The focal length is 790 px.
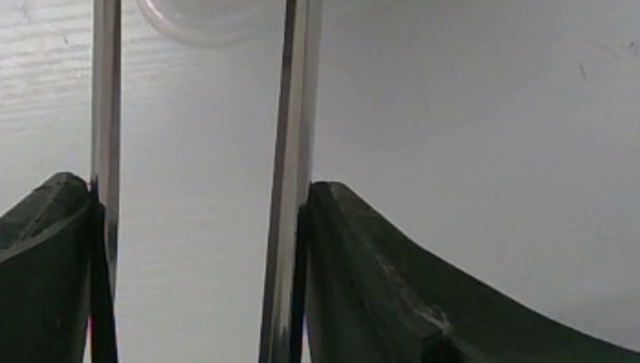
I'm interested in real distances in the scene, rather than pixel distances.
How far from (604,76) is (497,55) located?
0.134ft

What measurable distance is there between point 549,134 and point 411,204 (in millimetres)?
56

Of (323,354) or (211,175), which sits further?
(211,175)

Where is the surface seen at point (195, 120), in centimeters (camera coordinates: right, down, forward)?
(-4.5, -2.2, 27.9)

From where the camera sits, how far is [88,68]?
0.263m

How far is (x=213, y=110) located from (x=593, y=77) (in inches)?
5.37

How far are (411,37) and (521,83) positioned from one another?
4.5 centimetres

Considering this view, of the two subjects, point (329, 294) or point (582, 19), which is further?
point (582, 19)

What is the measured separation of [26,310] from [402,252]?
1.84 inches

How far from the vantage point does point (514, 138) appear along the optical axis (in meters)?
0.303

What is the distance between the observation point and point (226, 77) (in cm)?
27.3

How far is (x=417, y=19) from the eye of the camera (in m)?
0.275

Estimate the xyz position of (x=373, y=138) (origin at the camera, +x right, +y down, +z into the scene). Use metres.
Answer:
(0.018, -0.016, 0.293)

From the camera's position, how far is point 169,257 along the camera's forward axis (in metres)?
0.303

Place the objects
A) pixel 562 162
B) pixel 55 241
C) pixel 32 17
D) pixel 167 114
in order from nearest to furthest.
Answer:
pixel 55 241, pixel 32 17, pixel 167 114, pixel 562 162

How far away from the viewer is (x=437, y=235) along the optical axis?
31.7 cm

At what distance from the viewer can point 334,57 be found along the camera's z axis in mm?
275

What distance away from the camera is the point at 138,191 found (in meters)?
0.288

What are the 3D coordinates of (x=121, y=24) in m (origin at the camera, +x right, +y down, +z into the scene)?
(-0.067, -0.053, 0.258)

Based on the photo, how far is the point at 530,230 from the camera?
32.3 cm

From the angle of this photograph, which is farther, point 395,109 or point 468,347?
point 395,109

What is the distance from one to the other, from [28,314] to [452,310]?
4.8 cm

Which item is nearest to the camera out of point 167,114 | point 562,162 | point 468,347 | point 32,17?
point 468,347
